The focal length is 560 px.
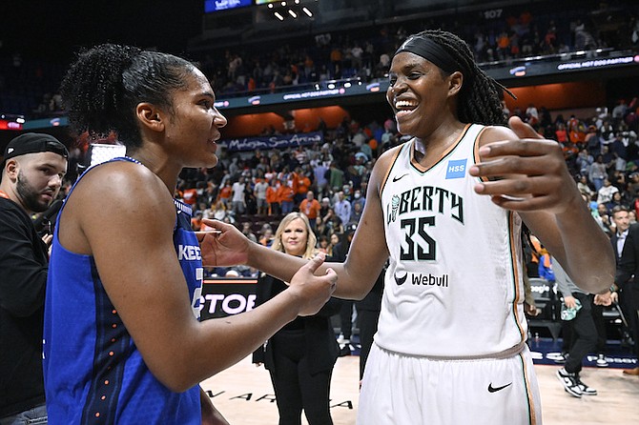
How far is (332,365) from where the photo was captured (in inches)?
154

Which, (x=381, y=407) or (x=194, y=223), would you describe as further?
(x=194, y=223)

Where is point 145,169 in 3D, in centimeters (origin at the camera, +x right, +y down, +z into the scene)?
(-41, -10, 132)

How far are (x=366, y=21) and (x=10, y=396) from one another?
2022cm

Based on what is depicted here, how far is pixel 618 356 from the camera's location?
7145mm

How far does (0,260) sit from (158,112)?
1.27 m

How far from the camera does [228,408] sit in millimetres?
5219

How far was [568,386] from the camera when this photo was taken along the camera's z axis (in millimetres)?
5492

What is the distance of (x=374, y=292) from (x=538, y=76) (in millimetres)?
13413

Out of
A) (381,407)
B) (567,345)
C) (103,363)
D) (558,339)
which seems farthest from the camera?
(558,339)

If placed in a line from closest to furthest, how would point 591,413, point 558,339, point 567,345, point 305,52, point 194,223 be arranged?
point 591,413
point 567,345
point 558,339
point 194,223
point 305,52

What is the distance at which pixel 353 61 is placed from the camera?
19.6 meters

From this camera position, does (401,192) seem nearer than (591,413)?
Yes

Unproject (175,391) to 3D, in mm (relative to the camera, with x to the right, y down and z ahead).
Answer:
(-317, 395, 1245)

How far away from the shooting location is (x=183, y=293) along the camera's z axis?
1.25 meters

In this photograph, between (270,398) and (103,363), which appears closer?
(103,363)

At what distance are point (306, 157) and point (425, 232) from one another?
15.6 metres

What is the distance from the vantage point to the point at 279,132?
71.9 ft

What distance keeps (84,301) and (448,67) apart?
148 cm

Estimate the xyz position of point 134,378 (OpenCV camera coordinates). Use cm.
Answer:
(-42, 38, 128)

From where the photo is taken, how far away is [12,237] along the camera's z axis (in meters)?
2.33

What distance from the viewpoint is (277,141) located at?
67.0ft

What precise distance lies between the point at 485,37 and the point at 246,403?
16.5 m
